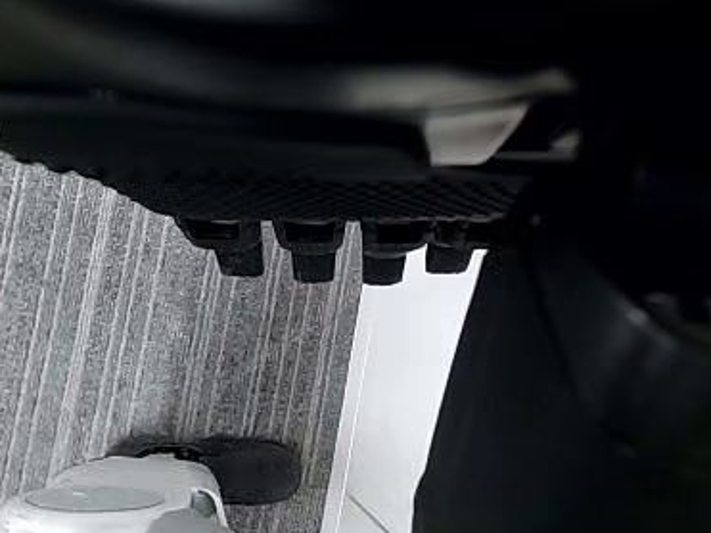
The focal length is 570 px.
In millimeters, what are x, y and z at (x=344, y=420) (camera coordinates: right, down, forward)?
(-11, 156, 565)

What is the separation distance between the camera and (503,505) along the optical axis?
0.190 ft

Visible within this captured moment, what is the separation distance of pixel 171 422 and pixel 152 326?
0.325 ft

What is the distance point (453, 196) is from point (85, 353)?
0.572 metres

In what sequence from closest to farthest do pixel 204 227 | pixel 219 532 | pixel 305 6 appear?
pixel 305 6, pixel 204 227, pixel 219 532

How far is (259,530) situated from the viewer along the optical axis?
1.821ft

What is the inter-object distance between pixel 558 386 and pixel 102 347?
58.0 cm

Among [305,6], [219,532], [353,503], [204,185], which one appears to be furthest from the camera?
[353,503]

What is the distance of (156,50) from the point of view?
1.94 inches

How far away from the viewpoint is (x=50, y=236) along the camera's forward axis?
0.573 m

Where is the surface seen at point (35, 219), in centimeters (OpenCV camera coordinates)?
(-31.3, -4.4, 57.4)

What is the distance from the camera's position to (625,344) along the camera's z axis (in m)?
0.049

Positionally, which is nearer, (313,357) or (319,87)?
(319,87)

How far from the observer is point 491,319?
0.064 metres

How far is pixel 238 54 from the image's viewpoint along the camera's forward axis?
49mm

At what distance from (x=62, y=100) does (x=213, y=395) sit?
55.3cm

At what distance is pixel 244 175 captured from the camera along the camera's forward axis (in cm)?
6.3

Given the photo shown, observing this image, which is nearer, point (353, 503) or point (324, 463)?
point (353, 503)

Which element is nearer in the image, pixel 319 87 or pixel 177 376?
pixel 319 87

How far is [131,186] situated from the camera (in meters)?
0.069

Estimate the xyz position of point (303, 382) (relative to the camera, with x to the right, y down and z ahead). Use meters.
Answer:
(-0.053, 0.122, 0.591)

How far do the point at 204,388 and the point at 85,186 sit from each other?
0.231 m
